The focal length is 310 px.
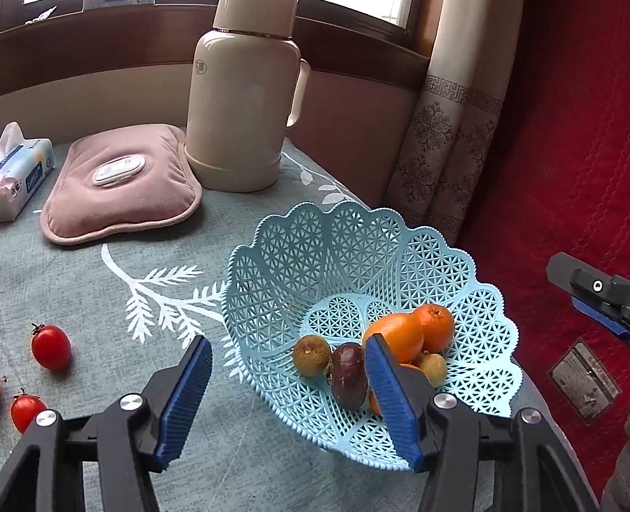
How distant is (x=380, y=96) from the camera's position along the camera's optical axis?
73.8cm

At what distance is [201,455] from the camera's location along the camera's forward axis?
0.140 metres

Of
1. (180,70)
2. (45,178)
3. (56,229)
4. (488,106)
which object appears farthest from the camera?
(488,106)

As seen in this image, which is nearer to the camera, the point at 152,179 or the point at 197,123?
the point at 152,179

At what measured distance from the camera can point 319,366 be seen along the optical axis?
0.185m

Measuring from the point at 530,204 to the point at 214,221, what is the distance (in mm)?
896

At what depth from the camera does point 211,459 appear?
5.53 inches

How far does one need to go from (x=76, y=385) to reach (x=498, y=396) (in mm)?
276

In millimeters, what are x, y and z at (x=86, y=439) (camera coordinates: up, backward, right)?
(-48, -54, -58)

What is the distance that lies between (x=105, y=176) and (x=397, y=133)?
81.4 centimetres

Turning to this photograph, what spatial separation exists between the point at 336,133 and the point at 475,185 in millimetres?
464

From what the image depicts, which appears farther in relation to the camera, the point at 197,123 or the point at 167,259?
the point at 197,123

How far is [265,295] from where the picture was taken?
216 mm

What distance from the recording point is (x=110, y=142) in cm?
29.4

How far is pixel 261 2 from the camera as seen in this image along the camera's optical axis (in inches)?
9.26

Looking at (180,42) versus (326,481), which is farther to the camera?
(180,42)

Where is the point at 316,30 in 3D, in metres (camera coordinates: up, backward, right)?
(0.468, -0.523, 0.014)

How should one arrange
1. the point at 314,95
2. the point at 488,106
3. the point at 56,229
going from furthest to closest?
the point at 488,106
the point at 314,95
the point at 56,229

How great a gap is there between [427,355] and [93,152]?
15.88 inches

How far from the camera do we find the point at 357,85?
0.678 m

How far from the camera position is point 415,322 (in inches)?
8.00

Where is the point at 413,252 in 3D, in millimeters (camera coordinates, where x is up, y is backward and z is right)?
(4, -277, 91)

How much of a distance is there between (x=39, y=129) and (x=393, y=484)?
64.8 centimetres
